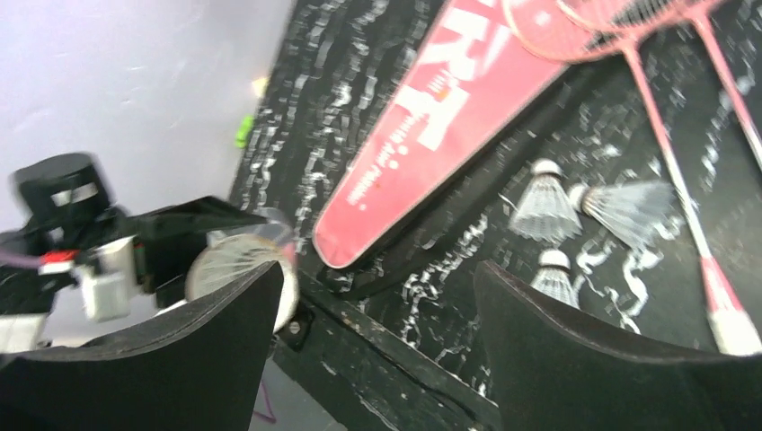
How far is the white shuttlecock at (546, 219) displaced sideways from the gripper fingers in centimeters? Answer: About 15.9 cm to the right, I think.
If we only count the gripper's forward direction, how far is the white shuttlecock at (546, 219) from the fingertips in centimeters? Answer: Around 15.9 cm to go.
